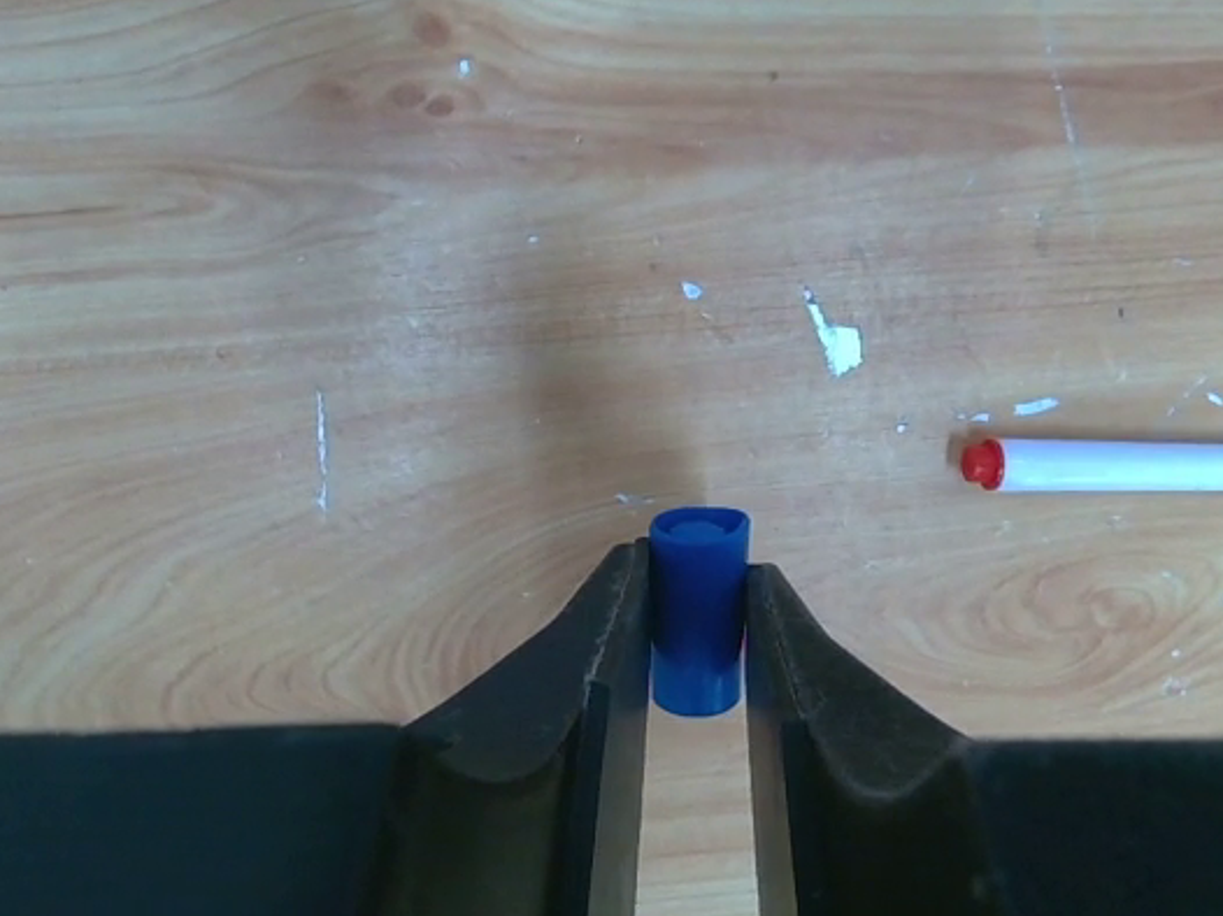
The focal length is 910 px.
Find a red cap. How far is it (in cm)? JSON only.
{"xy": [984, 454], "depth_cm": 16.9}
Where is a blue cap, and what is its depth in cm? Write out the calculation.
Position in the image: (701, 545)
Opposite edges: (699, 507), (699, 714)
Span in pixels = 714 - 507 = 207 px
Real span ≈ 3.2 cm
Distance from the camera = focal length × real span / span in pixels = 910 × 3.2 / 207 = 14.1 cm
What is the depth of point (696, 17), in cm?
14.7
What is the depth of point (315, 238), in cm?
14.9
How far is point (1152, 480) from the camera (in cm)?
17.5
